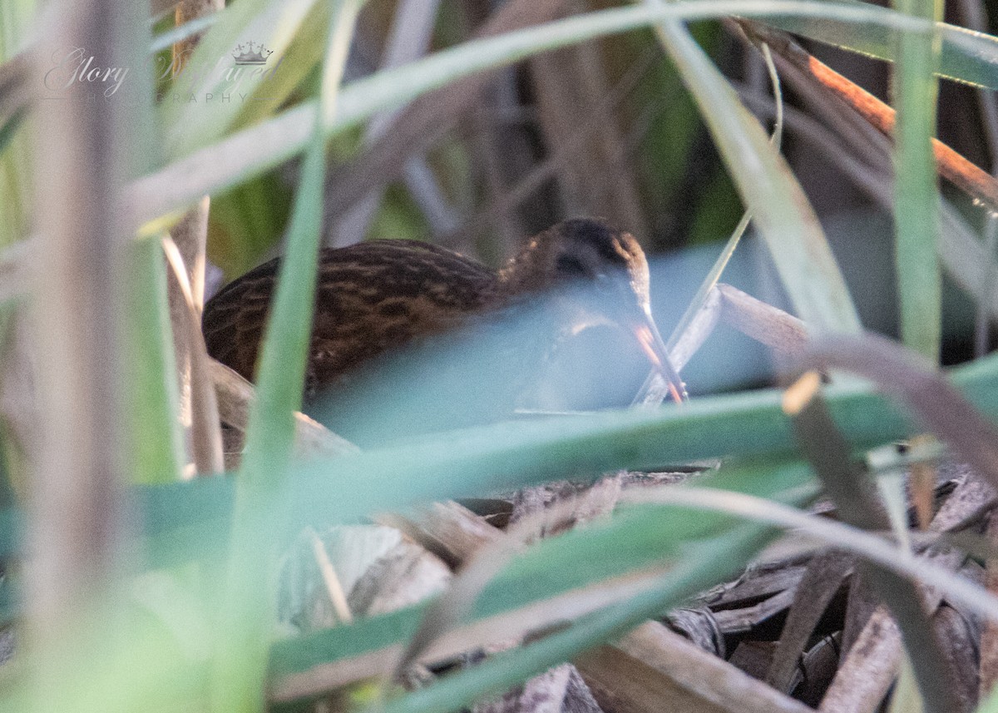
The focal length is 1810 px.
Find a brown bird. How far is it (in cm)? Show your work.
Location: (442, 307)
Opposite edges: (206, 334), (645, 294)
Size in the image = √((645 - 206)² + (334 - 294)²) = 441 px
Actual size ≈ 16.5 cm
Depth = focal length × actual size / size in the image = 1810 × 16.5 / 441 = 67.7 cm
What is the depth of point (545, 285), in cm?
71.4
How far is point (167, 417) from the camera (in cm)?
39.0
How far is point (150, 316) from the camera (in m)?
0.39
